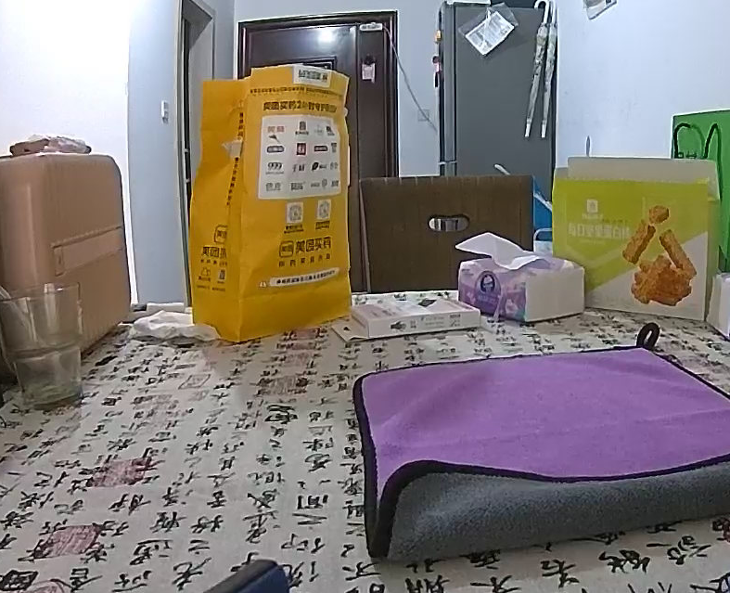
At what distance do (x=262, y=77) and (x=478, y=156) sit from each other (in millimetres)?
2795

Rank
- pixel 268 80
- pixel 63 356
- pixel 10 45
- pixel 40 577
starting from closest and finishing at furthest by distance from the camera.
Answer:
pixel 40 577
pixel 63 356
pixel 268 80
pixel 10 45

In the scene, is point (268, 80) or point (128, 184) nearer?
point (268, 80)

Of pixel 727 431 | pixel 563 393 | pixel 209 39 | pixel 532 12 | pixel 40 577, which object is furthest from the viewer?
pixel 209 39

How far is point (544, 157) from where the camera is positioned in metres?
3.39

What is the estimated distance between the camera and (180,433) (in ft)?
1.67

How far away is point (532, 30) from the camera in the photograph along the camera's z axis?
3260 mm

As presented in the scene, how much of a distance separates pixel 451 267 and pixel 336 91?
2.668 feet

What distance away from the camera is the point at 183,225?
386.9 cm

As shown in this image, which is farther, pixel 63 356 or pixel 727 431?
pixel 63 356

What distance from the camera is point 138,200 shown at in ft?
10.20

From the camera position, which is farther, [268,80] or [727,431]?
[268,80]

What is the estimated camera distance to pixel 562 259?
2.876 feet

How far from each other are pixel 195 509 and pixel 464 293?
557 mm

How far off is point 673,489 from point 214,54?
15.454ft

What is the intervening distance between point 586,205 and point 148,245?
2.76 metres

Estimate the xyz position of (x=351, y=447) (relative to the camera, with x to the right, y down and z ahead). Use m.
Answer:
(-0.011, 0.101, 0.461)

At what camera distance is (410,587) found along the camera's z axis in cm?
29.1

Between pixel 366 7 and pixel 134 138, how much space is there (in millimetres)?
2557

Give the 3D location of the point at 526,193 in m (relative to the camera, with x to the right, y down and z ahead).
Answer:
(0.358, -0.238, 1.534)

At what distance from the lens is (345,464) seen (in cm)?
43.3

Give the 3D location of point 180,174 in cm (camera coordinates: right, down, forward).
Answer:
(-106.6, -70.3, 383.8)

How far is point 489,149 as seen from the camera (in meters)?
3.41
